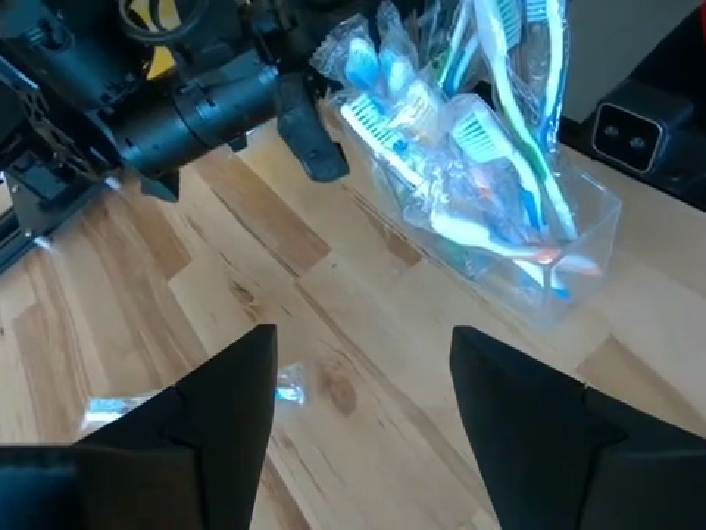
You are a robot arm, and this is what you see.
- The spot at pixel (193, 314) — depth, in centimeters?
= 41.2
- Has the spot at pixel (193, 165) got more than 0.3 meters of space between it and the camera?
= Yes.
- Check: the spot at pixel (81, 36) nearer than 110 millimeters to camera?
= No.
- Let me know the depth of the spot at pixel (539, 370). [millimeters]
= 81
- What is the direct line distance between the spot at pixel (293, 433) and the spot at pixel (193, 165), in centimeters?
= 33.4
